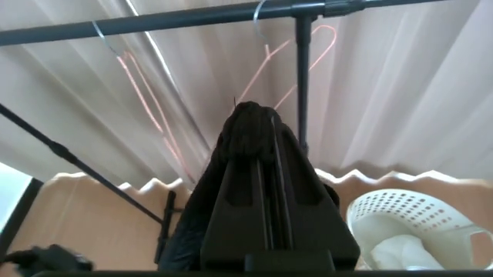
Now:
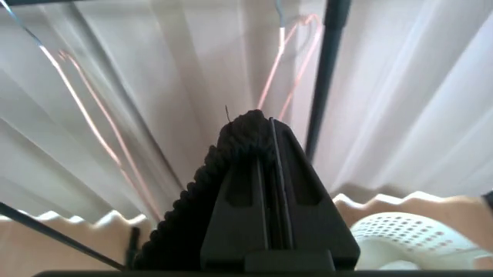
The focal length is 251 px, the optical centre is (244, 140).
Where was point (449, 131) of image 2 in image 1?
[456, 117]
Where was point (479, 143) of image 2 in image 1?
[491, 129]
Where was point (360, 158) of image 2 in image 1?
[371, 140]
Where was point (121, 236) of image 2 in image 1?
[160, 199]
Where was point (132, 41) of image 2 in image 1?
[173, 41]
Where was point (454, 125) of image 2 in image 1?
[460, 111]
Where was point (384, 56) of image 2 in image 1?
[385, 50]
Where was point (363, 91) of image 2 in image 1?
[368, 80]
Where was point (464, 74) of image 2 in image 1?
[464, 64]
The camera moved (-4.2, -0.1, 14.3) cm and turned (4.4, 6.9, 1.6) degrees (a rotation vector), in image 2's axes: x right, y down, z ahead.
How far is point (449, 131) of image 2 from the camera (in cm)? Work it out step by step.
In image 1: (456, 117)
Lens distortion: small
Corrected for the turn = (456, 117) rotated by (-4.4, -6.9, -1.6) degrees = (408, 133)
Disparity in x = 408 - 449 = -41 px
Pixels from centre = 408 - 244 = 164 px
Depth = (focal length * move right - pixels from centre * move ahead) / disparity = (251 * (-4.2) - 164 * 14.3) / (-41) = (-1054.2 - 2345.2) / (-41) = -3399.4 / (-41) = 82.9 cm
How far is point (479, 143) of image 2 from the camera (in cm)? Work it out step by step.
In image 1: (491, 129)
Lens distortion: small
Corrected for the turn = (491, 129) rotated by (-4.4, -6.9, -1.6) degrees = (437, 143)
Disparity in x = 437 - 479 = -42 px
Pixels from centre = 437 - 244 = 193 px
Depth = (focal length * move right - pixels from centre * move ahead) / disparity = (251 * (-4.2) - 193 * 14.3) / (-42) = (-1054.2 - 2759.9) / (-42) = -3814.1 / (-42) = 90.8 cm
